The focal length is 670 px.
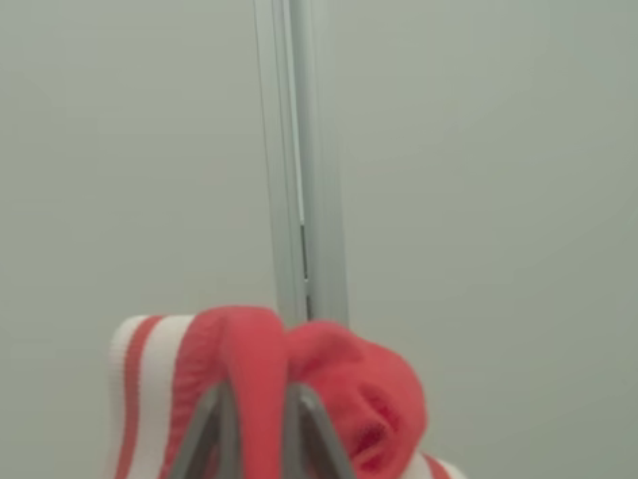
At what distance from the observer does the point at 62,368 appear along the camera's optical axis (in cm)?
54.8

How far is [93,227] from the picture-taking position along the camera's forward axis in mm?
572

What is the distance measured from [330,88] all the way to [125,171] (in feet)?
0.724

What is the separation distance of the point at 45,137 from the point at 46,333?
16.7 centimetres

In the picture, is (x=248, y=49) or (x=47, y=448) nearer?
(x=47, y=448)

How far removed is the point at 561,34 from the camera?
0.783 meters

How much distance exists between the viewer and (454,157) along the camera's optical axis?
723mm

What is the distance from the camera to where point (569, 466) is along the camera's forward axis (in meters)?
0.736

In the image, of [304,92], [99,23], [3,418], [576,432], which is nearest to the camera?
[3,418]

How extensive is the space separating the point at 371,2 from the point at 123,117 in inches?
11.05

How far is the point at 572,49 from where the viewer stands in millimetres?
786

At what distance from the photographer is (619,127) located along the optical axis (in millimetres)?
801

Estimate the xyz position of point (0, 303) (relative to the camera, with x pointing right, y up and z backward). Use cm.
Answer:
(-26.5, -5.4, -53.5)

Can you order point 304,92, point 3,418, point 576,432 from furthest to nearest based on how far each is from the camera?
1. point 576,432
2. point 304,92
3. point 3,418

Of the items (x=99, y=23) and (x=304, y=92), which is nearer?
(x=99, y=23)

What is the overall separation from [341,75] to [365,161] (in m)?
0.088

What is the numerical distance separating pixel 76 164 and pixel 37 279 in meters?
0.105

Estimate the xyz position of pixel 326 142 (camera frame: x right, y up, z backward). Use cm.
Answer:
(0.6, 9.3, -67.2)

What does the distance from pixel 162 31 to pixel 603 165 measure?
0.503 meters

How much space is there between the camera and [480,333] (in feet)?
2.341

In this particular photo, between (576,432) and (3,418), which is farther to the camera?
(576,432)

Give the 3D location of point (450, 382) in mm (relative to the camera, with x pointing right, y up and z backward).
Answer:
(136, -150, -696)

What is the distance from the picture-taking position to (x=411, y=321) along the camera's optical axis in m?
0.687
